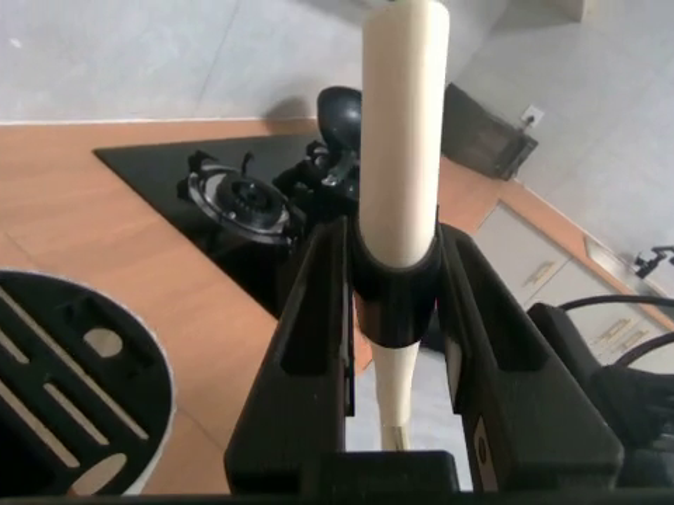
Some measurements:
Need depth of the surface at (73, 347) from the camera. (Unit: cm)

21.7cm or so.

Let me know the depth of the surface at (35, 35). (Unit: cm)

Depth: 57.2cm.

What depth would a depth sensor at the camera report for the surface at (589, 28) in cm?

Maybe 188.8cm.

Of the surface at (604, 251) and the surface at (45, 153), which sits deeper in the scene?

The surface at (604, 251) is farther.

